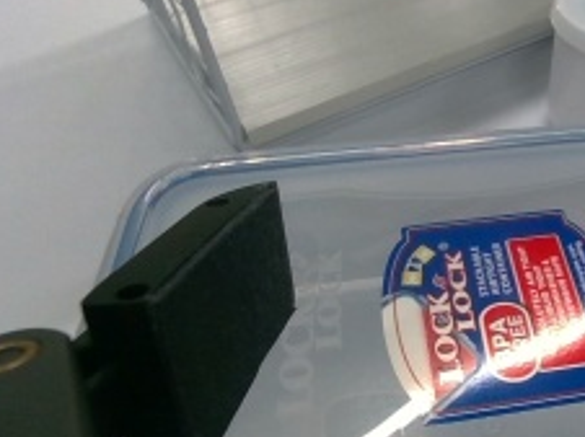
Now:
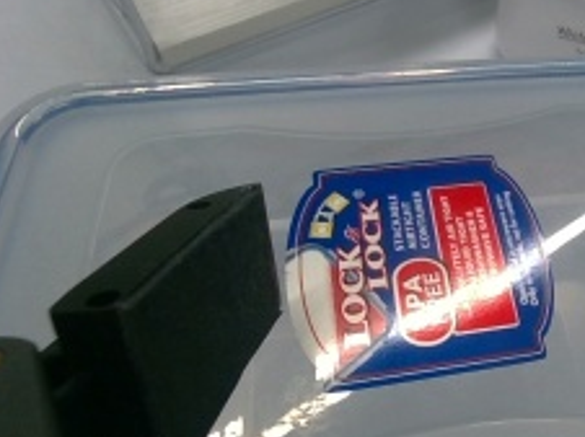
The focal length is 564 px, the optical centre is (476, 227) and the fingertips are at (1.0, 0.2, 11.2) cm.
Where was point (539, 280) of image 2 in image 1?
out of view
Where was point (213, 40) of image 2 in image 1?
[293, 121]
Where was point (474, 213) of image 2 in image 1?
[550, 261]
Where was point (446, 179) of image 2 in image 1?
[522, 232]
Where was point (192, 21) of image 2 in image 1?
[275, 106]
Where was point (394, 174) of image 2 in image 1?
[475, 228]
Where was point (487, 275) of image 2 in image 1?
[567, 317]
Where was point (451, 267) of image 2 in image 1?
[533, 310]
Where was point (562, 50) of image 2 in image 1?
out of view
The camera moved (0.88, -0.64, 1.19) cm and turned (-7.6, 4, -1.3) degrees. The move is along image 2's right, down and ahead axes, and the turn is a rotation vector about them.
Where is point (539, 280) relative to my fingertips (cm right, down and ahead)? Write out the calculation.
Match in image 1: out of view, so can't triangulate
Depth ≈ 11.8 cm
Right of the camera = (x - centre x) * depth / focal length = (539 - 476) * 11.8 / 564 = 1.3 cm
Down from the camera = (y - centre y) * depth / focal length = (280 - 227) * 11.8 / 564 = 1.1 cm
Offset = (right, down, depth) - fingertips = (1.3, 1.1, 11.8) - (1.0, 0.2, 11.2) = (0.3, 0.9, 0.6) cm
Between the fingers? maybe
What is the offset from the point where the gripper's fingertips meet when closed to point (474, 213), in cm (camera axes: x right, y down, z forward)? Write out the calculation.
Match in image 1: (550, 261)
Lens distortion: small
Corrected for the turn = (550, 261) rotated by (7.6, -4, 1.3) degrees = (510, 187)
Shift in x = 510 - 474 = 36 px
Pixels from centre = 510 - 476 = 34 px
Depth = (focal length * move right - pixels from centre * move ahead) / shift = (564 * 0.88 - 34 * 1.19) / 36 = (496.32 - 40.46) / 36 = 455.86 / 36 = 12.7 cm
Right of the camera = (x - centre x) * depth / focal length = (474 - 476) * 12.7 / 564 = 0.0 cm
Down from the camera = (y - centre y) * depth / focal length = (213 - 227) * 12.7 / 564 = -0.3 cm
Offset = (right, down, depth) - fingertips = (0.0, -0.3, 12.7) - (1.0, 0.2, 11.2) = (-1.0, -0.5, 1.5) cm
Between the fingers? no
